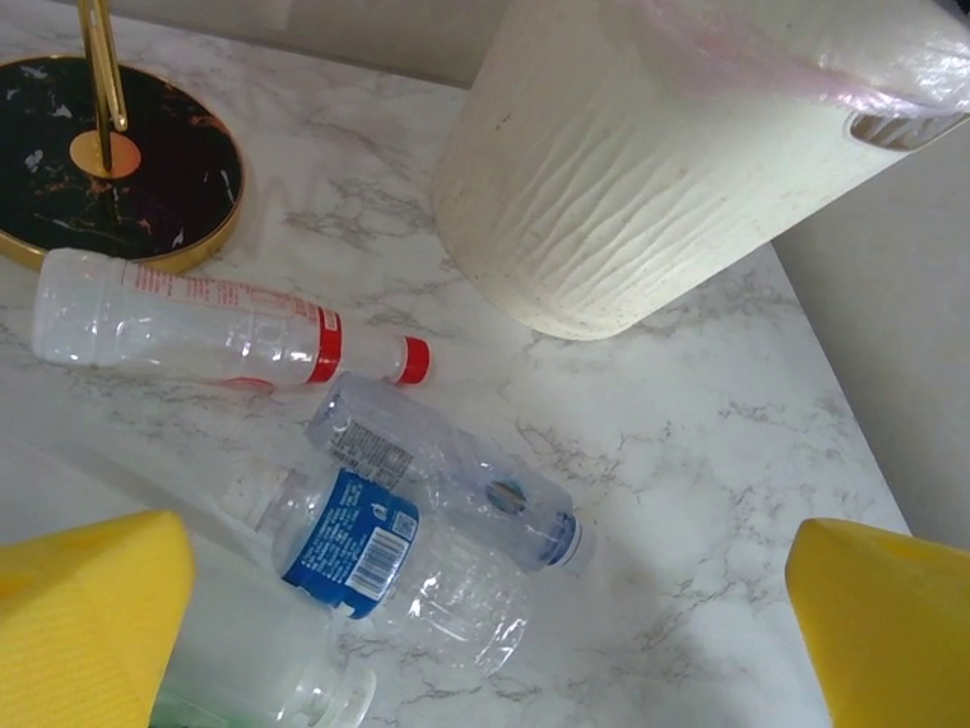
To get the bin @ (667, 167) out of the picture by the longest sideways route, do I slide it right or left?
left
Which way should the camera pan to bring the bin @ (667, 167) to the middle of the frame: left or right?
right
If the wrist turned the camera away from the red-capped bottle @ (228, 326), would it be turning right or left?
right
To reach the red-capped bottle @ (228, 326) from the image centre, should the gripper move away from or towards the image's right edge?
away from
